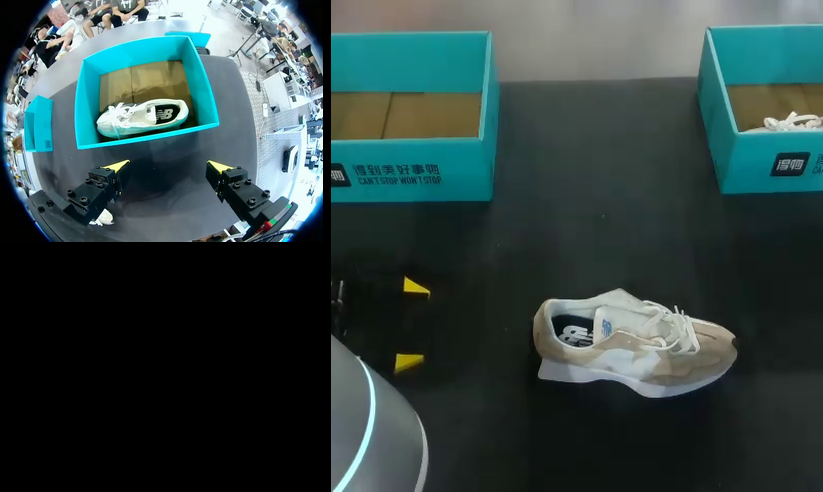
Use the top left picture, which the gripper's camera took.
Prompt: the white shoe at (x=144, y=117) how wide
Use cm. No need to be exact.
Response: 8

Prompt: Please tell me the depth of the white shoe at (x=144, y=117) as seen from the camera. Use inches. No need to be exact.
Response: 10

